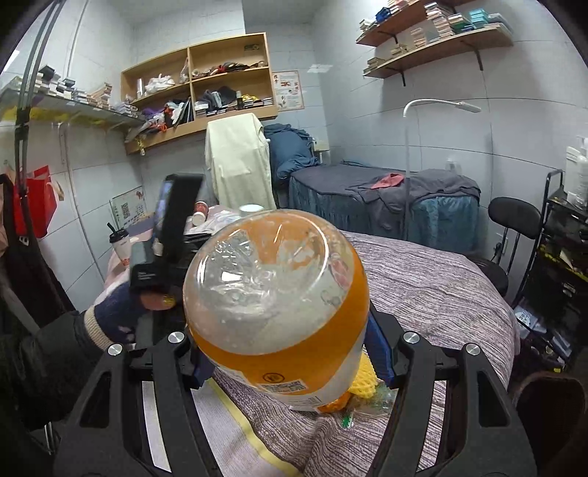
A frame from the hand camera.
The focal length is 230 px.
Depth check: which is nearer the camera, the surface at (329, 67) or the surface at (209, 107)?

The surface at (209, 107).

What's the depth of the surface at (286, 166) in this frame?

220 centimeters.

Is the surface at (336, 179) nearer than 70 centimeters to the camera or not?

No.

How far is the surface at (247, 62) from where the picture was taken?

164 centimeters.

